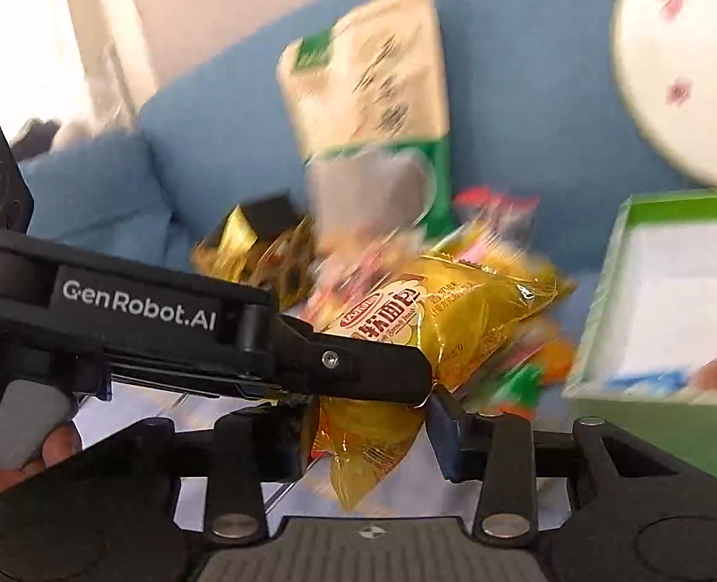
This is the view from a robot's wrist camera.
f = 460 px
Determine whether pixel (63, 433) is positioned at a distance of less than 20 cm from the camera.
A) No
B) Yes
B) Yes

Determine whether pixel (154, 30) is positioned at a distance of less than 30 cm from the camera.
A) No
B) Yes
A) No

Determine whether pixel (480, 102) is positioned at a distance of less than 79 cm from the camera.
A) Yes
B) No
A) Yes

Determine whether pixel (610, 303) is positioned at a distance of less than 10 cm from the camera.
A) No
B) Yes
A) No

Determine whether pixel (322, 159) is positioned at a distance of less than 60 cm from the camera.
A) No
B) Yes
B) Yes

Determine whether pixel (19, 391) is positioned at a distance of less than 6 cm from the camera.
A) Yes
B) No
B) No

